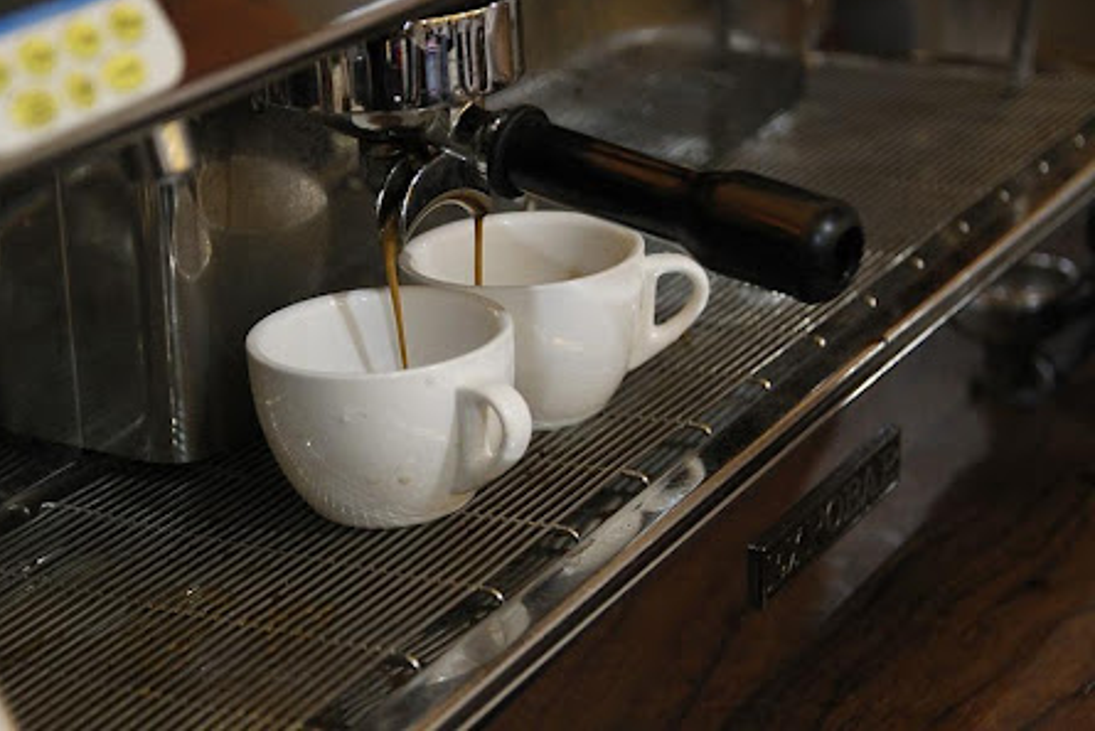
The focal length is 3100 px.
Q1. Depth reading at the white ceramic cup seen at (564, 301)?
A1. 896 millimetres

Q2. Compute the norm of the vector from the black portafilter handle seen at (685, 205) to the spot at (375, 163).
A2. 129 millimetres

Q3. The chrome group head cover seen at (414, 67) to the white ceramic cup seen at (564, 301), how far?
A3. 106 millimetres

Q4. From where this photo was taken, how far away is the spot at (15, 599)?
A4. 855 millimetres

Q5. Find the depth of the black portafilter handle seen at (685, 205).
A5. 821 millimetres

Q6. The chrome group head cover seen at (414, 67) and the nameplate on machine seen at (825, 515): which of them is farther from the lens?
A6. the nameplate on machine

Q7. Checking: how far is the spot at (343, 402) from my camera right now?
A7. 839 millimetres

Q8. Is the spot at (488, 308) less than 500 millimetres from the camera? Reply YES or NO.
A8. NO

